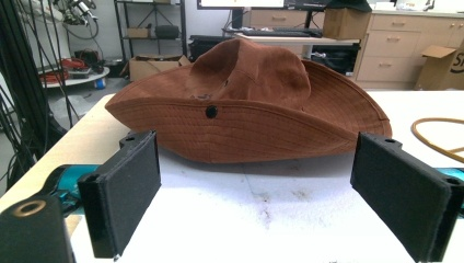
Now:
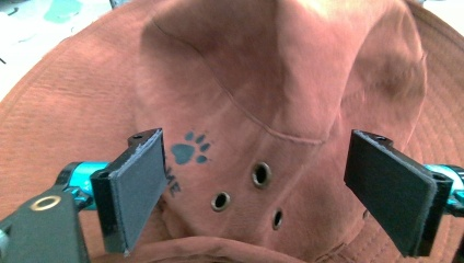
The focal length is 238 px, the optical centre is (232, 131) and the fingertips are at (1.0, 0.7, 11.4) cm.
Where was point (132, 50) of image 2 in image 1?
[184, 79]
